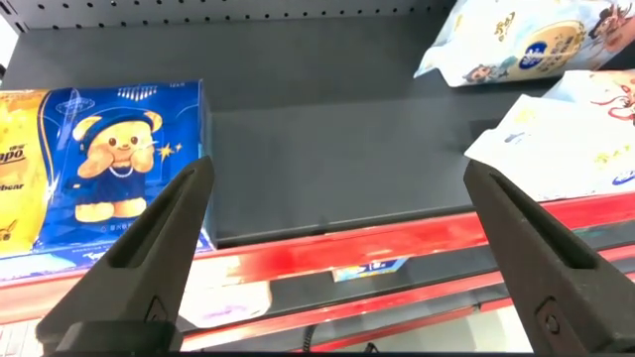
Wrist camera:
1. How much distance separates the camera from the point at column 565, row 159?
262 millimetres, roughly.
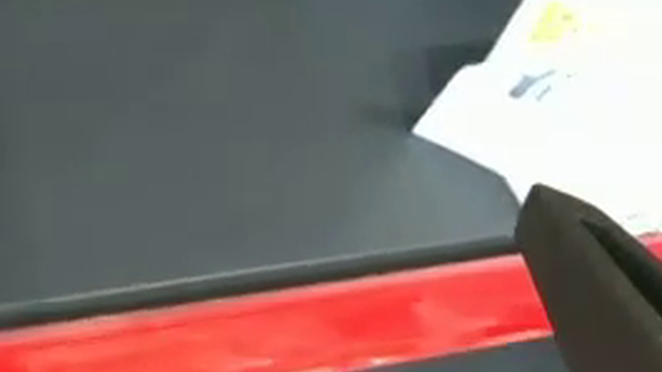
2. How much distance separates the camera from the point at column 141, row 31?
331 millimetres, roughly.
